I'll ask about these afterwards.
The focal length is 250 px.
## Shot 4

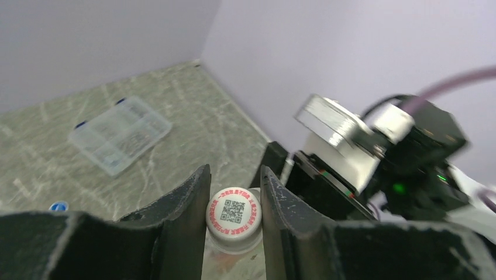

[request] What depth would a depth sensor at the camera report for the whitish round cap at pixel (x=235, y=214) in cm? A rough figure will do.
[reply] About 12 cm.
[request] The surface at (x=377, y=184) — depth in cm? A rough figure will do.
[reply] About 25 cm.
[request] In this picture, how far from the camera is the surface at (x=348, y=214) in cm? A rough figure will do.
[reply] About 19 cm.
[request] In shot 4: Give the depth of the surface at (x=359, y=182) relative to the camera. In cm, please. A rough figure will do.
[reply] About 19 cm.
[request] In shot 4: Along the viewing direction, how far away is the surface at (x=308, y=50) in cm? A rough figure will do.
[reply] About 71 cm.
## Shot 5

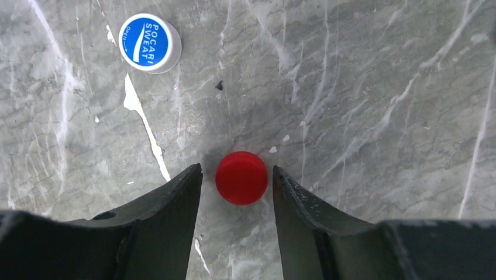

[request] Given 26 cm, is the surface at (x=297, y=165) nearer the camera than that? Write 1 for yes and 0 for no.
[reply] 1
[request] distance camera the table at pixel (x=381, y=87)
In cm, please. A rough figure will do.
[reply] About 15 cm.
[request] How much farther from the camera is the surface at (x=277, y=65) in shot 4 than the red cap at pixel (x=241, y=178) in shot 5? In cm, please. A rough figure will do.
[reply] 64 cm.
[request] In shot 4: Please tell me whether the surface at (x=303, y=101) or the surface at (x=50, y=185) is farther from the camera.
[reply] The surface at (x=303, y=101).
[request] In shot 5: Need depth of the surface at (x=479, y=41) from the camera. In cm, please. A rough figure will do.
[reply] About 14 cm.
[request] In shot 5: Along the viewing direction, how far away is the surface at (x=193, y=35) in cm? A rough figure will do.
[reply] About 14 cm.
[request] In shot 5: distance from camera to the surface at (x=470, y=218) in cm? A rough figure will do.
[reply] About 16 cm.
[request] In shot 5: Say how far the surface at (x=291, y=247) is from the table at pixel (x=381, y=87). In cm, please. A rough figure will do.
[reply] About 11 cm.
